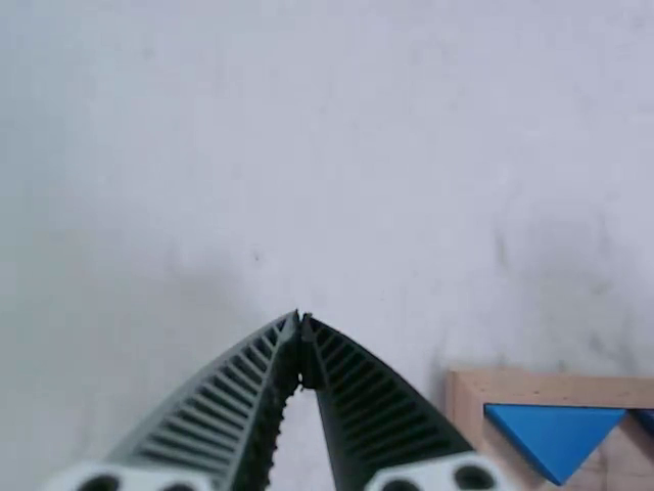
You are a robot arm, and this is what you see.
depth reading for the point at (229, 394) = 9.6 centimeters
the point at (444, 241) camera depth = 16.7 centimeters
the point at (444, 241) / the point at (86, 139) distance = 13.4 centimeters
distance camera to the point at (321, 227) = 16.6 centimeters
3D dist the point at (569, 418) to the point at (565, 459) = 1.3 centimeters
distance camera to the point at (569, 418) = 15.1 centimeters
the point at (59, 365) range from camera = 15.5 centimeters
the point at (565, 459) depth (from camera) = 14.8 centimeters
